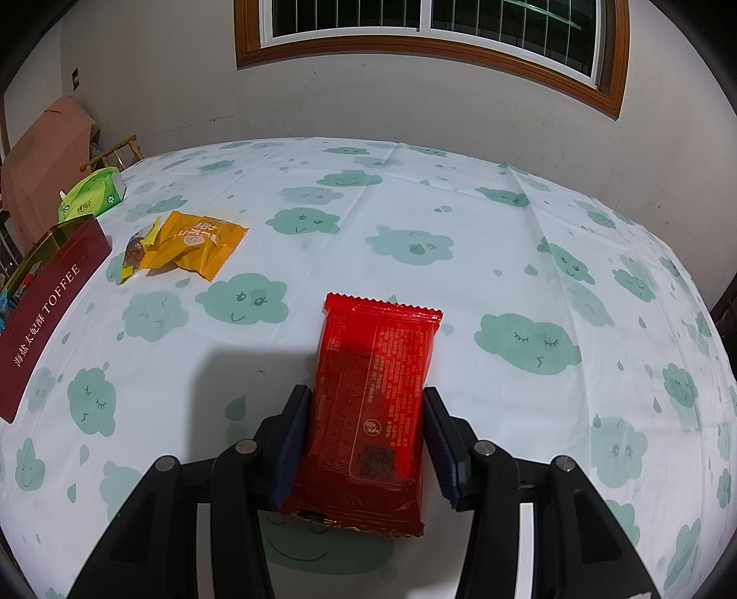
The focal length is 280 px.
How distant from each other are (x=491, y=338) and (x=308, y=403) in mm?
108

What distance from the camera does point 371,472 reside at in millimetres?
93

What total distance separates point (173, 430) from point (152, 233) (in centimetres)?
16.3

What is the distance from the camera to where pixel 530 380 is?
132 millimetres

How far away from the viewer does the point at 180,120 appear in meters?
0.99

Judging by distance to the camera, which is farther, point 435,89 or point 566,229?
point 435,89

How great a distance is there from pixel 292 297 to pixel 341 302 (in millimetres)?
40

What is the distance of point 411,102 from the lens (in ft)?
2.61

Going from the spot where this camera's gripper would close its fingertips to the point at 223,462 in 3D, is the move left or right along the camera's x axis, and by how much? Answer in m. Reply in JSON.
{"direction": "left", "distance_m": 0.040}

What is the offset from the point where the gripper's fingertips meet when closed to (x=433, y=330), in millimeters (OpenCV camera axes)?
(34, -31, 7)

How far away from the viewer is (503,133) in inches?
30.46

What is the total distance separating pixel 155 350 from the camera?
0.14m

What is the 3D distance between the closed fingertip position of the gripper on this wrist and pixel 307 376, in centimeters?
3.0

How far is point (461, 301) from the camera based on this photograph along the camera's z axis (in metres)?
0.17

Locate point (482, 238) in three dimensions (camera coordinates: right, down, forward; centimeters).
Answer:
(10.1, -6.8, 21.7)

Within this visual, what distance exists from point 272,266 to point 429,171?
0.24 metres

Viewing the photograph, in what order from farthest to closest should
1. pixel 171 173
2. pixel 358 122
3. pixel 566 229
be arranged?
1. pixel 358 122
2. pixel 171 173
3. pixel 566 229

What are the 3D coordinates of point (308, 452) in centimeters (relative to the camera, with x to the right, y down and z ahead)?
(-2.0, 5.0, 9.7)

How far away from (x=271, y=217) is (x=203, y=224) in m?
0.06

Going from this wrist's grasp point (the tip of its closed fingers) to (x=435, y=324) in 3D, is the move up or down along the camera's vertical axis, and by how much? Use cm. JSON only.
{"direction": "up", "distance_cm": 3.4}

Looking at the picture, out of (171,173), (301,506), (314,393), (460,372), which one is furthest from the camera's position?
(171,173)

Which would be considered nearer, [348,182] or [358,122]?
[348,182]

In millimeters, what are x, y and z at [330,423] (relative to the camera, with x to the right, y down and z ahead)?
(-13, 41, 104)

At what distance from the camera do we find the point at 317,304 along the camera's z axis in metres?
0.17

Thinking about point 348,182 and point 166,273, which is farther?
point 348,182

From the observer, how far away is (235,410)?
0.400 feet

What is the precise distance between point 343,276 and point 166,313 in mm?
127
